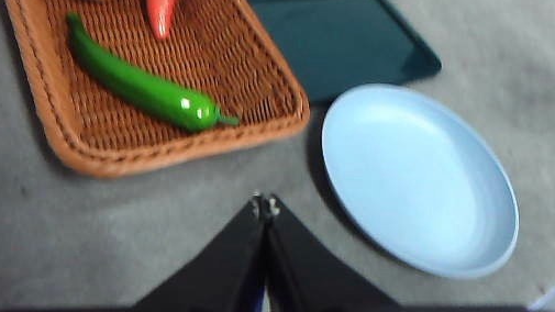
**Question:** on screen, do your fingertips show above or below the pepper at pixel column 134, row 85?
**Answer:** below

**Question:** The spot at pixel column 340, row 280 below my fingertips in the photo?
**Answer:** yes

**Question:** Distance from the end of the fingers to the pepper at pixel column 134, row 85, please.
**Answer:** 0.278 meters

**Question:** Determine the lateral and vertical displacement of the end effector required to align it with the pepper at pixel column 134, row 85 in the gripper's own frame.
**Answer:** 0.101 meters to the left and 0.045 meters down

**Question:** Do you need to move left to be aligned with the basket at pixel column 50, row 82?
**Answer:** yes

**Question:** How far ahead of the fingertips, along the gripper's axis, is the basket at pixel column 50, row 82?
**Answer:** 0.210 meters

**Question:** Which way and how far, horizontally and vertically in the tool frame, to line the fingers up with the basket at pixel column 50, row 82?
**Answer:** 0.146 meters to the left and 0.030 meters down

